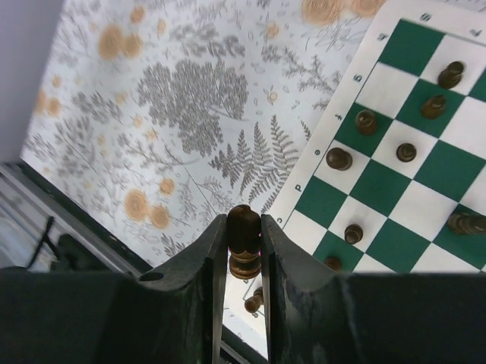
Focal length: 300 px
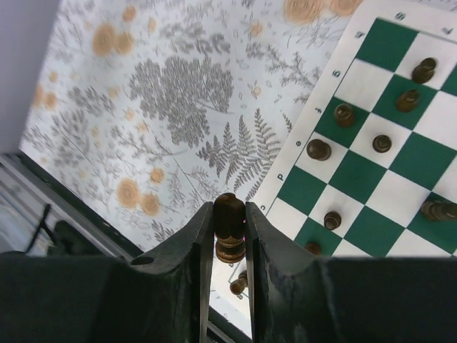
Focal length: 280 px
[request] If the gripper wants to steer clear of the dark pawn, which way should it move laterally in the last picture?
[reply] left
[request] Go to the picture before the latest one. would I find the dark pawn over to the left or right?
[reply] right
